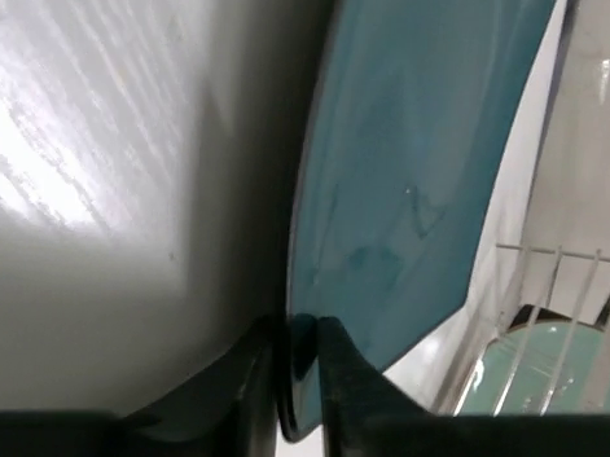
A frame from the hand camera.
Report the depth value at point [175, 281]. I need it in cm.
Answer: Estimated at 11.3 cm.
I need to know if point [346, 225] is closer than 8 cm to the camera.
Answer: no
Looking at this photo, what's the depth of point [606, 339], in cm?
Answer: Approximately 41.4 cm.
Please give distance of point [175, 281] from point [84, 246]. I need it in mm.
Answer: They're about 26 mm apart.
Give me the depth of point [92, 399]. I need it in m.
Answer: 0.101 m from the camera.
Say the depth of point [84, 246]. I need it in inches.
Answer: Looks like 3.6 in.
